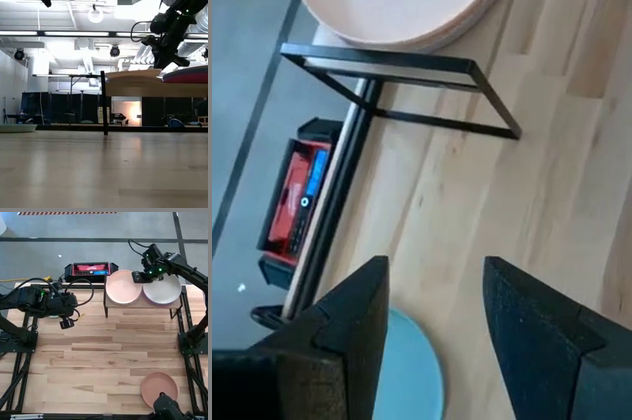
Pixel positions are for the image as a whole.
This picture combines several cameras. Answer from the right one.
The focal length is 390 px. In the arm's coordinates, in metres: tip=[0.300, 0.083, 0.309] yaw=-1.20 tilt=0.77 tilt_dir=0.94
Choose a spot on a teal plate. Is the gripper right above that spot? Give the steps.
Teal plate: pixel (410, 370)
Where the gripper would land: (567, 304)
Error right in the image ≈ -0.173 m
Error up in the image ≈ -0.071 m
Image right, in the arm's axes = (cos(yaw), sin(yaw)) = (cos(-1.20), sin(-1.20)) = (0.362, -0.932)
Image up, in the arm's axes = (-sin(yaw), cos(yaw)) = (0.932, 0.362)
Move = error right × image right + error up × image up = -0.173 × (0.362, -0.932) + (-0.071) × (0.932, 0.362) = (-0.129, 0.136) m
New position = tip + move = (0.300, 0.083) + (-0.129, 0.136) = (0.171, 0.219) m
Length of the move = √((-0.129)² + 0.136²) = 0.187 m
Lined up (within 0.02 m)? 0.187 ≥ 0.02, so no
